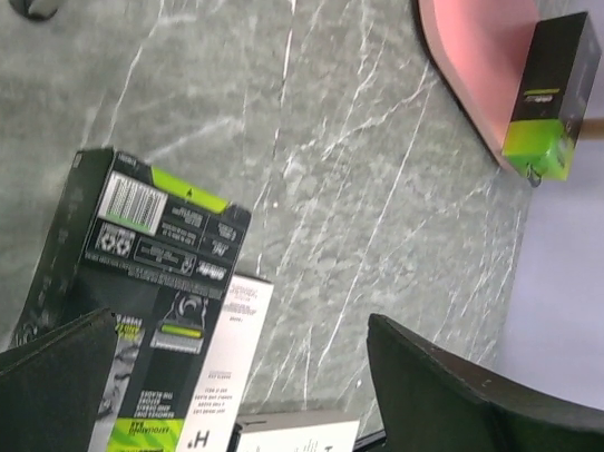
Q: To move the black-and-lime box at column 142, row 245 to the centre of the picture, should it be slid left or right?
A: Right.
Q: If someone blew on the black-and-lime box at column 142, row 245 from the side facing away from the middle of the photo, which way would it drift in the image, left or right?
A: Right.
